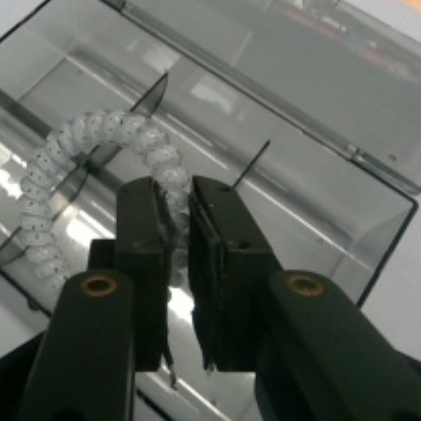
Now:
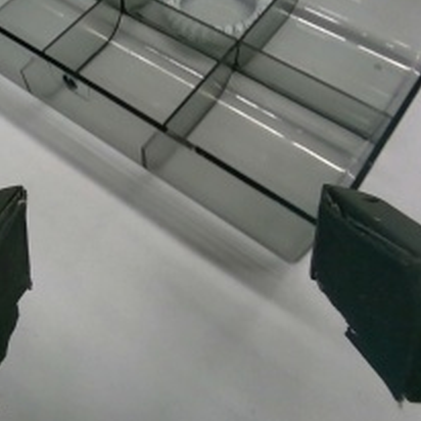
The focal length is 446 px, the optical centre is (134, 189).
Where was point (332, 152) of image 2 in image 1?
hidden
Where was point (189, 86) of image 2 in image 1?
hidden
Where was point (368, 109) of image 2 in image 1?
hidden
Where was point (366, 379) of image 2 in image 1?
out of view
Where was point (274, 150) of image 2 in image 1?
hidden
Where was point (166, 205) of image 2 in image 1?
hidden
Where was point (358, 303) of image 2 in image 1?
on the gripper
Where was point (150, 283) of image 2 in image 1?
out of view
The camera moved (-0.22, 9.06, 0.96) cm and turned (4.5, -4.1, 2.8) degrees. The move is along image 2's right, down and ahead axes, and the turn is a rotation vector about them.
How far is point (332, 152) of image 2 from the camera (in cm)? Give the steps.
Match in image 1: hidden, so can't triangulate
Depth by eye ≈ 17.3 cm
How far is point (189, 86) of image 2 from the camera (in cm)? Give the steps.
Match in image 1: hidden, so can't triangulate
Depth by eye ≈ 19.1 cm
